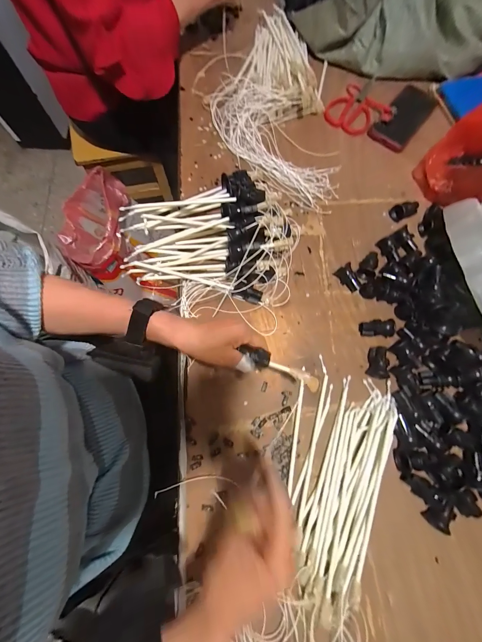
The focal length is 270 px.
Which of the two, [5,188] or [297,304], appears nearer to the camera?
[297,304]

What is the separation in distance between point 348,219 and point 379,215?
59 millimetres

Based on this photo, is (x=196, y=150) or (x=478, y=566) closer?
(x=478, y=566)

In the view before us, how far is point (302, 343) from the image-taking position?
419 millimetres

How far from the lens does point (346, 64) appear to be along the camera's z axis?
575mm

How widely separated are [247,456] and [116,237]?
598 millimetres

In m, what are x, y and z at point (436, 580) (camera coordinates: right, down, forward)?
(0.250, 0.333, 0.343)

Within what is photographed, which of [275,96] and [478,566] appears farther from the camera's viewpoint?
[275,96]

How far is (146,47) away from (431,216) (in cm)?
61.4

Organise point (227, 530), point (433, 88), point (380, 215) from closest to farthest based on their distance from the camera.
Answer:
1. point (227, 530)
2. point (380, 215)
3. point (433, 88)

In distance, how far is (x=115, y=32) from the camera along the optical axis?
439 millimetres

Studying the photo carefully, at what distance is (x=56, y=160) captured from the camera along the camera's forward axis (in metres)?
1.228

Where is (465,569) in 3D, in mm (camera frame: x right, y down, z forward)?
(291, 322, 347)

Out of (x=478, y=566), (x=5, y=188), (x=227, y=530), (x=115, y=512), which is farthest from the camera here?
(x=5, y=188)

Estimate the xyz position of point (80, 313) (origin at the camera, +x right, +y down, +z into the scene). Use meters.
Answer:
(-0.177, -0.009, 0.297)

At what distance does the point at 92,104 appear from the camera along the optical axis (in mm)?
603

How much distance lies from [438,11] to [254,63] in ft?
1.277

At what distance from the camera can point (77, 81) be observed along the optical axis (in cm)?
57.5

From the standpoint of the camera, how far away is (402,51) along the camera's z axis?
542mm

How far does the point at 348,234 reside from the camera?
47.9 cm

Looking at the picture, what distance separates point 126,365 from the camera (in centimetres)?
30.2

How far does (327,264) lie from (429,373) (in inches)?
9.07

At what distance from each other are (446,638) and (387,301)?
1.412ft
